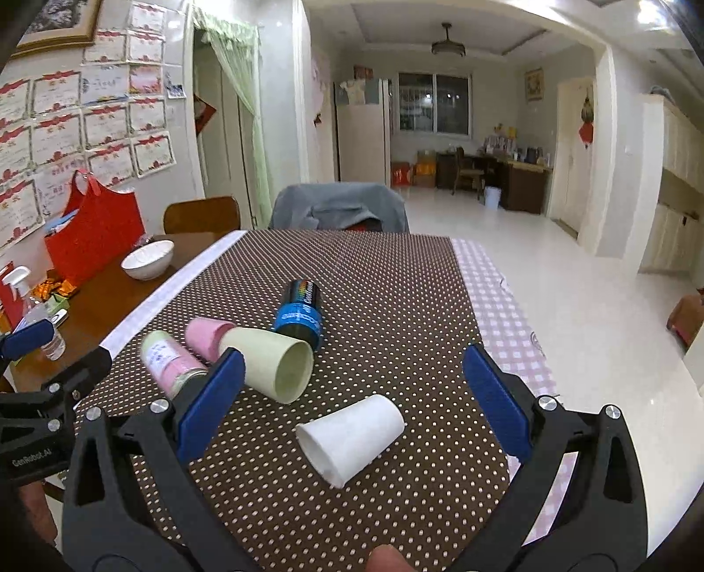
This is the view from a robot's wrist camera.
How much is the distance from the surface at x=322, y=134 to the brown dotted cloth at x=396, y=282?
Approximately 2.7 metres.

What distance is the surface at x=322, y=134 from the camera at?
Its depth is about 2.7 metres.

So how far away from us is the brown dotted cloth at x=396, y=282 in this picture?
0.5 metres, roughly.

the depth at the surface at x=384, y=100?
Estimated at 3.1 metres.

Looking at this photo, is the surface at x=370, y=72 farther from the camera than the surface at x=564, y=139? Answer yes or no.
Yes.

The surface at x=551, y=240 — depth?
About 2.5 metres.

